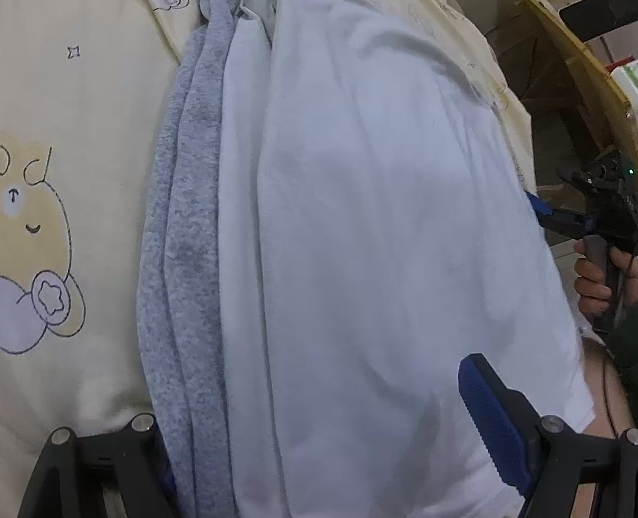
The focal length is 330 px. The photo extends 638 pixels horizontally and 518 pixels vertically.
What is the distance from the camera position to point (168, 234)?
0.103 m

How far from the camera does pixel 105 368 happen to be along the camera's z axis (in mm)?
79

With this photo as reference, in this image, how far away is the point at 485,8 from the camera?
83.0 cm

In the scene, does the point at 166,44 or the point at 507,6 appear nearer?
the point at 166,44

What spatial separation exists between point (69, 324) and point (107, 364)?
0.017 meters

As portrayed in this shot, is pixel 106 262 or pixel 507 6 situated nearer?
pixel 106 262

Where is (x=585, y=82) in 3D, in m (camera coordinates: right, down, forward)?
(0.602, -0.420, 0.484)

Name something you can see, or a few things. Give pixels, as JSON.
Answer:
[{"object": "folded white shirt", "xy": [375, 240]}, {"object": "grey garment", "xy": [190, 240]}]

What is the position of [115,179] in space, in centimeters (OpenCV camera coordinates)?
(-7.1, -2.7, 9.5)

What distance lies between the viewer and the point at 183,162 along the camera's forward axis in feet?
0.372

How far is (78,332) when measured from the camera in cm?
7.6

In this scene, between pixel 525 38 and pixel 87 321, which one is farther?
pixel 525 38

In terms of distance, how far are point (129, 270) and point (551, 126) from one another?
1.486m

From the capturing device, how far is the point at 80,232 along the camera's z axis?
0.274ft

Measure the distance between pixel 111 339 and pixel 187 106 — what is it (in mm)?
88

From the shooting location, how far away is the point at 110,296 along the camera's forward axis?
3.39 inches

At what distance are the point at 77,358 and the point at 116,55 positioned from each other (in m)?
0.123

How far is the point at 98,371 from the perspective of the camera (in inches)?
3.05
